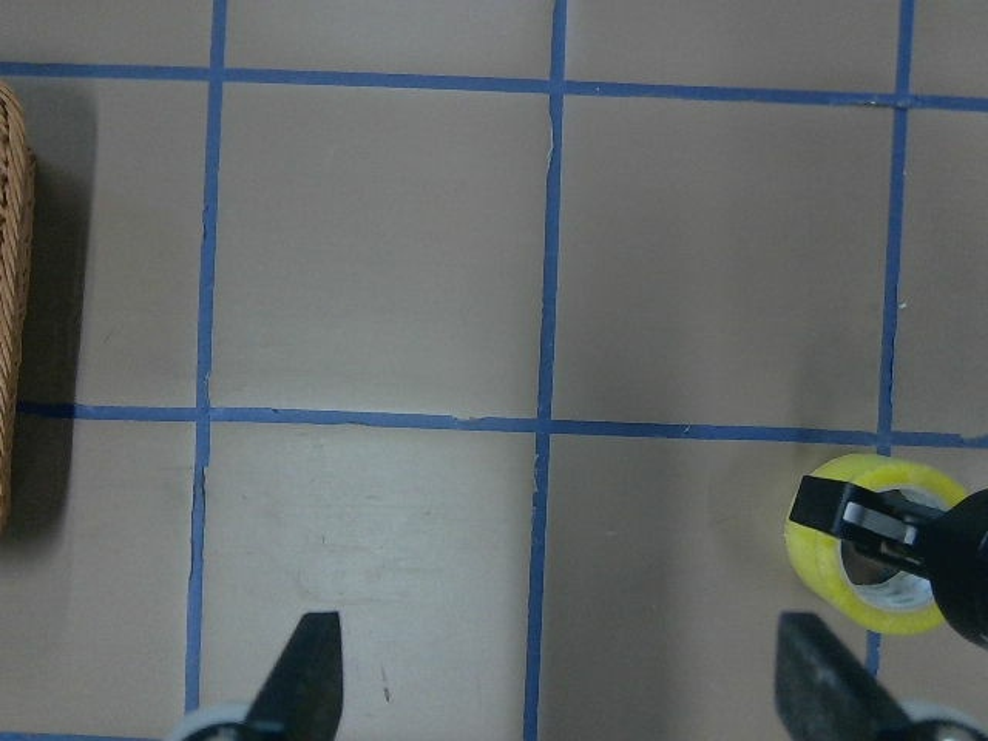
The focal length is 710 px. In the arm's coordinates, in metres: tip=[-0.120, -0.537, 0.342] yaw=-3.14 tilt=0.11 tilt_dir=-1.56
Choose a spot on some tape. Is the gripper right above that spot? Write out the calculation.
Tape: pixel (893, 605)
Going straight down, the gripper lands at: (517, 455)
Error right in the image: about 0.237 m
Error up in the image: about -0.093 m
Image right, in the arm's axes = (cos(yaw), sin(yaw)) = (cos(-3.14), sin(-3.14)) = (-1.000, -0.002)
Image up, in the arm's axes = (-sin(yaw), cos(yaw)) = (0.002, -1.000)
Move = error right * image right + error up * image up = 0.237 * (-1.000, -0.002) + (-0.093) * (0.002, -1.000) = (-0.237, 0.093) m
Goal = tip + move = (-0.120, -0.537) + (-0.237, 0.093) = (-0.357, -0.444) m
Distance to move = sqrt((-0.237)^2 + 0.093^2) = 0.255 m
Lined up (within 0.02 m)? 0.255 >= 0.02, so no
